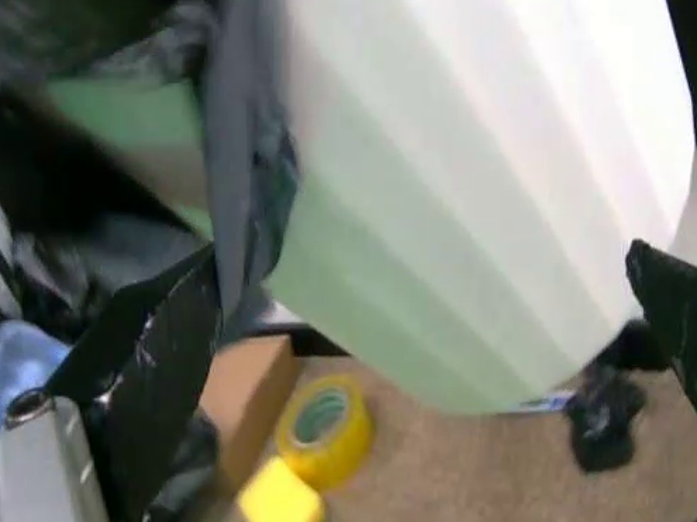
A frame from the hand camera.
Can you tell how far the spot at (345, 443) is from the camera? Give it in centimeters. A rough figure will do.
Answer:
56 centimeters
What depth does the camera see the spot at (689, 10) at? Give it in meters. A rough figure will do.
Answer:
0.32 meters
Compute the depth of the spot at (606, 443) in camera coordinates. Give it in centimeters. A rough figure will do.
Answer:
44 centimeters
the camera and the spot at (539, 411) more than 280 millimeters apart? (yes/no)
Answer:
Yes
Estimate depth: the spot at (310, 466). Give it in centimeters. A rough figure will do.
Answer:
56 centimeters
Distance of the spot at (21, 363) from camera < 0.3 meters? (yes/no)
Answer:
No
